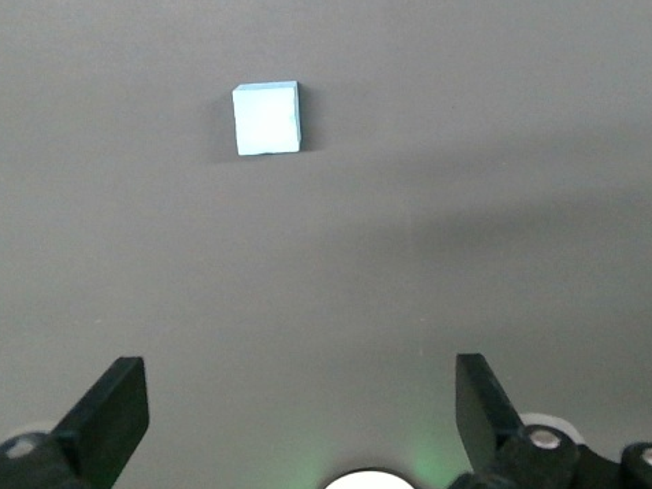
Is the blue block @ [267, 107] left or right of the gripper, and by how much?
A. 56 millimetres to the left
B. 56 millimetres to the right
A. 56 millimetres to the left
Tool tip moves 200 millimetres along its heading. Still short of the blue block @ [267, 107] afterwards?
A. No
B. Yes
B. Yes
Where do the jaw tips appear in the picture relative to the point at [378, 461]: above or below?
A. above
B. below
A. above
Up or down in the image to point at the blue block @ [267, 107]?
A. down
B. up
B. up
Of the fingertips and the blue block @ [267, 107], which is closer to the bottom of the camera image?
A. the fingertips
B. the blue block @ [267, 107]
A. the fingertips
